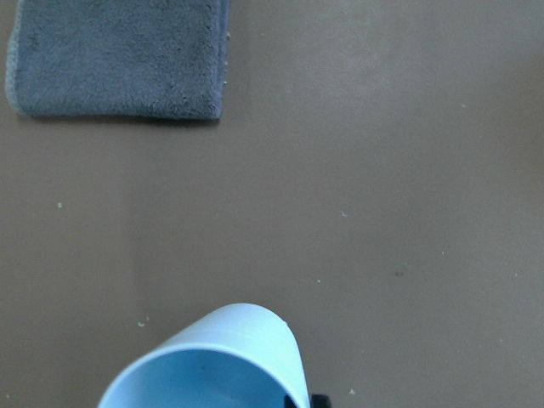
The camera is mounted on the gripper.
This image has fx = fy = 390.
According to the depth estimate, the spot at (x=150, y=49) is 9 in from the camera.
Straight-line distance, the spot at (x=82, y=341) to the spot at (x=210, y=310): 3 in.
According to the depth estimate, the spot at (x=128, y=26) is 9 in from the camera.
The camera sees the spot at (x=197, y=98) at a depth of 9 in.
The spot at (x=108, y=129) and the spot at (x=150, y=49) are 2 in apart.
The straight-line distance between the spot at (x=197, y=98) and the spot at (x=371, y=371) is 7 in.
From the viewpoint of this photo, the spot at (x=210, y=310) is 9 in away.
